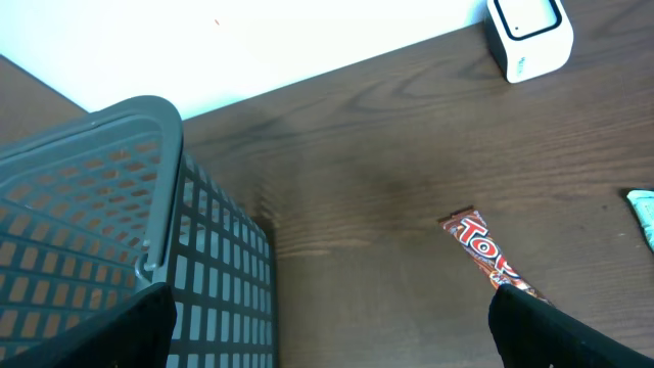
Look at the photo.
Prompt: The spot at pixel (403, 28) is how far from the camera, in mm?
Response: About 591 mm

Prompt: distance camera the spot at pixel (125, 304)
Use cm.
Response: About 7.7 cm

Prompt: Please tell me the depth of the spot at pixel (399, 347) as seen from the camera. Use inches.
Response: About 16.1 in

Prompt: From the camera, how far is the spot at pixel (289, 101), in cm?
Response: About 65.3 cm

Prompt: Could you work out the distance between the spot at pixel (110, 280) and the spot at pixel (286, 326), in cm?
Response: About 26.8 cm

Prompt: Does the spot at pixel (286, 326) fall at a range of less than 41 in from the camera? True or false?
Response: True

